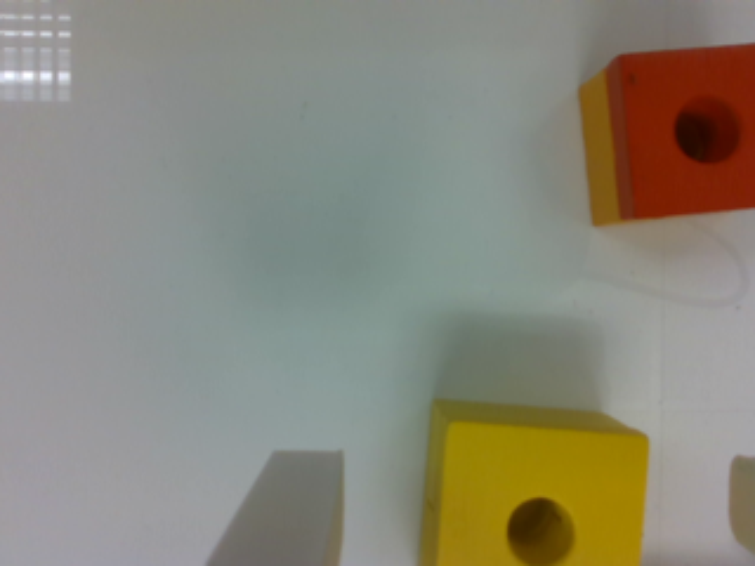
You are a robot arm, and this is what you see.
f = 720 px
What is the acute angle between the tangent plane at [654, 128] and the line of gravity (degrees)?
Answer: 88
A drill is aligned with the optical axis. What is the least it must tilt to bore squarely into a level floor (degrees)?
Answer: 2
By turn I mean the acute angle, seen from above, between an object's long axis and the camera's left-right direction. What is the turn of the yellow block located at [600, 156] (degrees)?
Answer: 83
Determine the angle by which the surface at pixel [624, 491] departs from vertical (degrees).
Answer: 88
